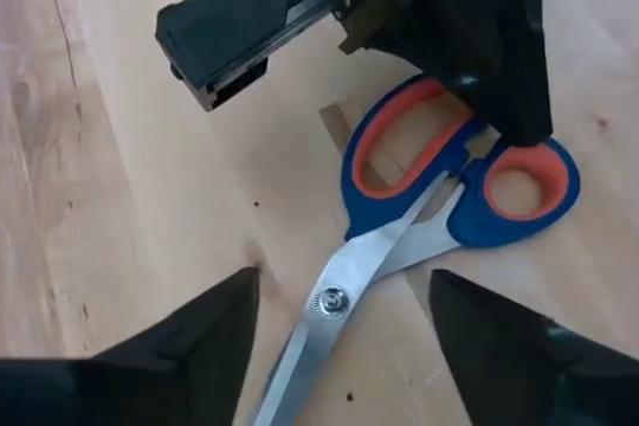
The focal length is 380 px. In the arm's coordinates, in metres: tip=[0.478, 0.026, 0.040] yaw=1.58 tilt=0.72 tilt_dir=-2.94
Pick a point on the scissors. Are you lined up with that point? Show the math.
Scissors: at (385, 245)
Where the gripper would land if lowered vertically: (348, 293)
Gap right in the picture ≈ 0.015 m
Gap up in the picture ≈ 0.018 m
Picture right, in the arm's axes = (cos(yaw), sin(yaw)) = (cos(1.58), sin(1.58)) = (-0.009, 1.000)
Picture up, in the arm's axes = (-sin(yaw), cos(yaw)) = (-1.000, -0.009)
Move = gap right * picture right + gap up * picture up = 0.015 * (-0.009, 1.000) + 0.018 * (-1.000, -0.009) = (-0.018, 0.015) m
New position = tip + move = (0.478, 0.026) + (-0.018, 0.015) = (0.460, 0.041) m
Length of the move = sqrt((-0.018)^2 + 0.015^2) = 0.023 m
Lined up (within 0.02 m)? 0.023 >= 0.02, so no
